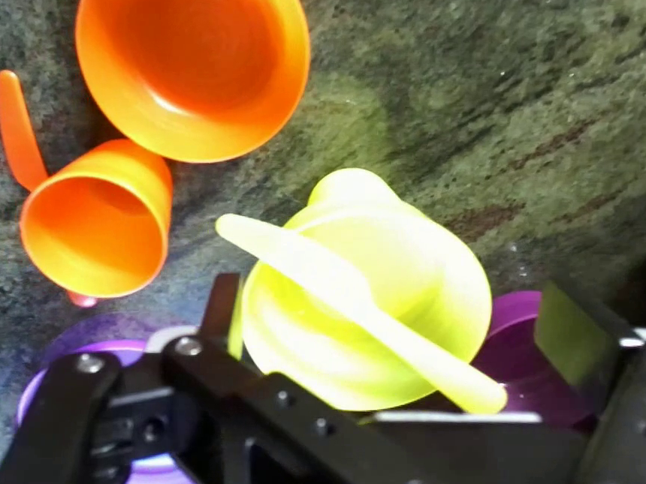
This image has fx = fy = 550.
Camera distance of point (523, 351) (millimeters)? Roughly 425mm.
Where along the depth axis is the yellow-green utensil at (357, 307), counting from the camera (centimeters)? The yellow-green utensil at (357, 307) sits about 25.7cm away.
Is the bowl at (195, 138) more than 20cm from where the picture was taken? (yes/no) yes
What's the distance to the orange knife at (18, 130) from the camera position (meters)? Approximately 0.336m.
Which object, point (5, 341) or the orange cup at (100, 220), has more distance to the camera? The farther one is point (5, 341).
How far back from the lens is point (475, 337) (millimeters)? It's about 273mm away.
